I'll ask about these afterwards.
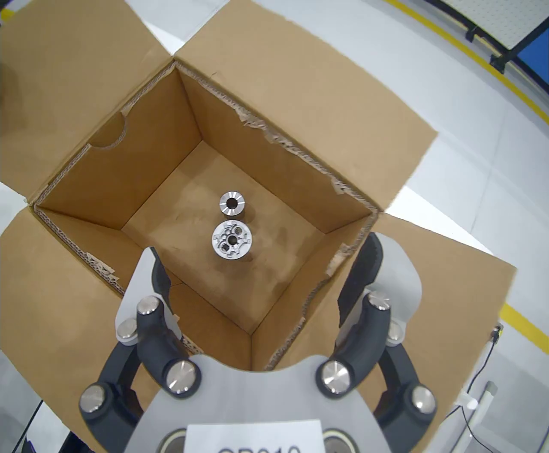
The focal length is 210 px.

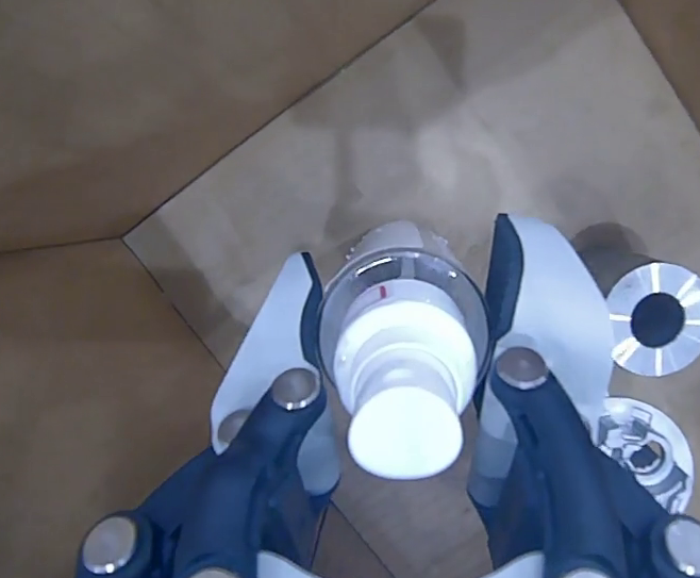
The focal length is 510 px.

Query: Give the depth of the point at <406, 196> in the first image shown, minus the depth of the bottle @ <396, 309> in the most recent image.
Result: 0.298m
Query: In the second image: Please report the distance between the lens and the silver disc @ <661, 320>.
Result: roughly 0.158m
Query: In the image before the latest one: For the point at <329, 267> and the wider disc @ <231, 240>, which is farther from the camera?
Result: the wider disc @ <231, 240>
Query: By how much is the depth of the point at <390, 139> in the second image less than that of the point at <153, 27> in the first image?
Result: 0.213m
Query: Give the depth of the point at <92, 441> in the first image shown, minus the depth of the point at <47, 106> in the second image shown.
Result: 0.057m
